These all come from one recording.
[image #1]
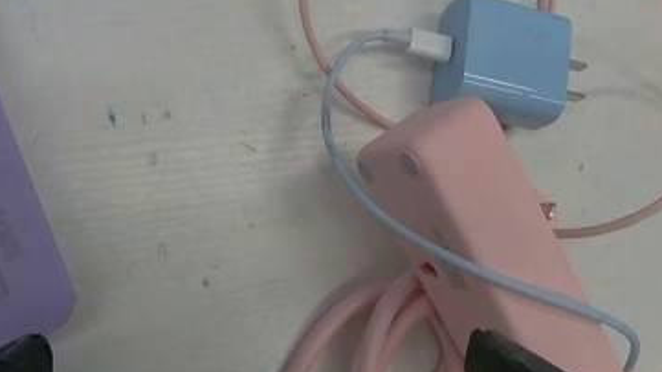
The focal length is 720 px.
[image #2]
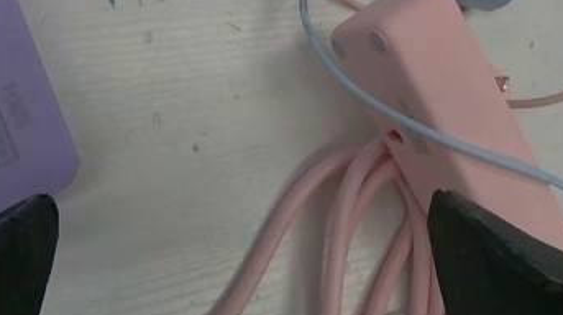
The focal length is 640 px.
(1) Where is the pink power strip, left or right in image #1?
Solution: Right
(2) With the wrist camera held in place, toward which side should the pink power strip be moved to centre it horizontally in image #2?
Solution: Left
